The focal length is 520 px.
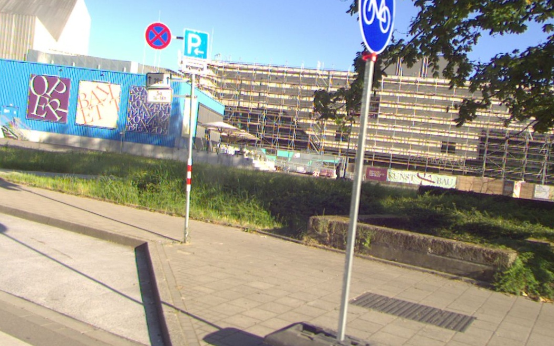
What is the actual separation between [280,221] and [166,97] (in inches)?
154

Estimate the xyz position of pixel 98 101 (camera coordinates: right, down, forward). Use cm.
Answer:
(-1798, -690, 5238)

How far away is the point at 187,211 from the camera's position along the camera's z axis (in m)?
11.4

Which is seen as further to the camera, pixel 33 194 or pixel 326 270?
pixel 33 194

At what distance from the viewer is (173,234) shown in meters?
8.93

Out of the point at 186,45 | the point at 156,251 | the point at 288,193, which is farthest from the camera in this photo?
the point at 288,193

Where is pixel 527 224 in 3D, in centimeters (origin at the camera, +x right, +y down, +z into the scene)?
(549, 108, 1142)

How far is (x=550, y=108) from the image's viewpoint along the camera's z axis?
1165 centimetres

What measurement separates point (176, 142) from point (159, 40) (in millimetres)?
44701

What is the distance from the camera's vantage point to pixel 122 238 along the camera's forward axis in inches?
334

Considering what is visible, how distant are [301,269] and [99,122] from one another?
49.2 m

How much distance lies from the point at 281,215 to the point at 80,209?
416 cm

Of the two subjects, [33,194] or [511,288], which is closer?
[511,288]

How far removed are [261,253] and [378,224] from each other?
10.5 feet

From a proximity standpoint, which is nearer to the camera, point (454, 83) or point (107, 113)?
point (454, 83)

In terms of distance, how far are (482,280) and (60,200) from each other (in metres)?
9.04

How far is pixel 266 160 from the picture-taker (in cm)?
7311

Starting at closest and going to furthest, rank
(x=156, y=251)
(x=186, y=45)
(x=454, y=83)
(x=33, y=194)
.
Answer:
(x=156, y=251) → (x=186, y=45) → (x=454, y=83) → (x=33, y=194)

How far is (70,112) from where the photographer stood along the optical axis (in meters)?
52.8

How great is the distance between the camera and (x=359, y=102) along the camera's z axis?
9443mm

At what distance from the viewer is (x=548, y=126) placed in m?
12.6

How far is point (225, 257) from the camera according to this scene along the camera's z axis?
7555 mm

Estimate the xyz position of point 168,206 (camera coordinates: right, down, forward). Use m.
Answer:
(-2.42, 0.71, 11.58)
